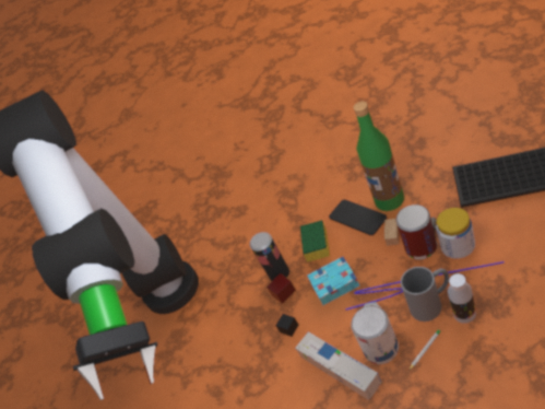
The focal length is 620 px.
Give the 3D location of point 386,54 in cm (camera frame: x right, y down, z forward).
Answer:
(35.6, -46.9, 193.7)

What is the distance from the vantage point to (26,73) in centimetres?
270.6

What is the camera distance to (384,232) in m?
1.426

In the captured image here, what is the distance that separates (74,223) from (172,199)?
0.792m

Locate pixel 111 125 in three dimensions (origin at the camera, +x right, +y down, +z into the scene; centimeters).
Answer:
(-55.0, -27.1, 220.2)

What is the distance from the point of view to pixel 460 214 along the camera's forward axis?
4.248 feet

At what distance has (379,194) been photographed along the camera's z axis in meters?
1.461

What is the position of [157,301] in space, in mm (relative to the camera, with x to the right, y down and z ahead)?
(-275, 234, 1518)

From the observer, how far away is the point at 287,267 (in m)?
1.466

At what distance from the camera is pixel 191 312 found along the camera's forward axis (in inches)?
59.22

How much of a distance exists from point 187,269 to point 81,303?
564mm

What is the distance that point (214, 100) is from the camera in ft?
6.860

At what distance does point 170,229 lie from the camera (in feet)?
5.685

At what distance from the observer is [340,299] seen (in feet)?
4.514

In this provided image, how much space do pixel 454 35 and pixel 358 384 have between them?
1180 mm

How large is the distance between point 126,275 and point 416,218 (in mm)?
670
